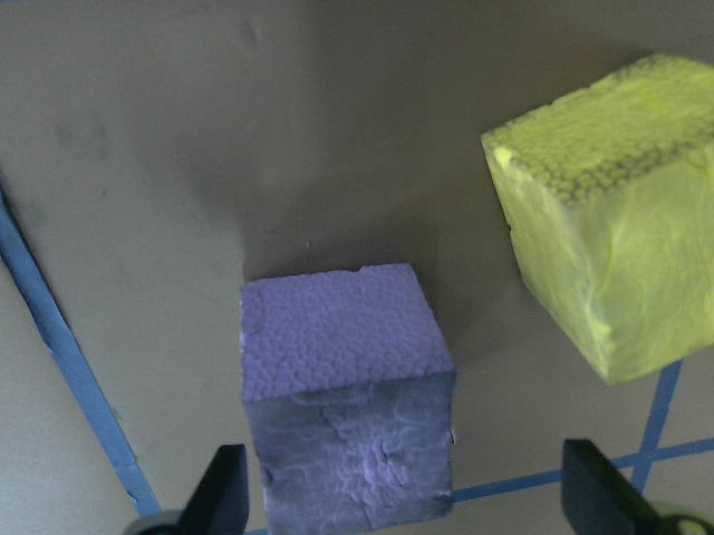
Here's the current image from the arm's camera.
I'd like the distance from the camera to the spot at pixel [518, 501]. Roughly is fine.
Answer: 27 cm
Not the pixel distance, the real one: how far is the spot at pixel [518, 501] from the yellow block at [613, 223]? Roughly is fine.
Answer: 20 cm
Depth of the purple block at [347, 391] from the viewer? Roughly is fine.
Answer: 13 cm
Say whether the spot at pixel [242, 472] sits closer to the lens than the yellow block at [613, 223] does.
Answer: No
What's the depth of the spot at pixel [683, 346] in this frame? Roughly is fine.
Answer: 14 cm
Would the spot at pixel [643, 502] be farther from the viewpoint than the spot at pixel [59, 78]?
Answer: No
